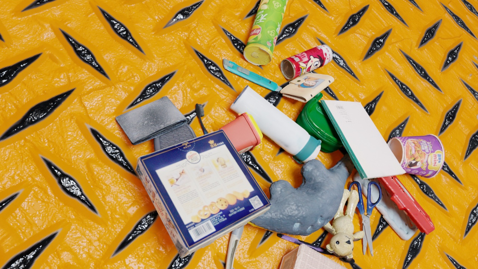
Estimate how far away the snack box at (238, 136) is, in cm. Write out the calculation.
Opposite edges: (233, 120), (253, 149)
Real size across the line of sight ≈ 7.5 cm
Size in the image = √((253 - 233)² + (149 - 120)²) = 35 px
Focal length ≈ 340 px
Distance = focal length × real size / size in the image = 340 × 7.5 / 35 = 72.9 cm
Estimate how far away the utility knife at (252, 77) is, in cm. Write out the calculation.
Opposite edges: (222, 62), (280, 90)
Real size across the line of sight ≈ 15.6 cm
Size in the image = √((280 - 222)² + (90 - 62)²) = 64 px
Distance = focal length × real size / size in the image = 340 × 15.6 / 64 = 82.9 cm
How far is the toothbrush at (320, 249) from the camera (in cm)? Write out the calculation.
Opposite edges: (277, 235), (354, 262)
Real size across the line of sight ≈ 17.9 cm
Size in the image = √((354 - 277)² + (262 - 235)²) = 82 px
Distance = focal length × real size / size in the image = 340 × 17.9 / 82 = 74.2 cm
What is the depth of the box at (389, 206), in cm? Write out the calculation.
Opposite edges: (357, 172), (412, 236)
Real size across the line of sight ≈ 20.3 cm
Size in the image = √((412 - 357)² + (236 - 172)²) = 84 px
Distance = focal length × real size / size in the image = 340 × 20.3 / 84 = 82.2 cm
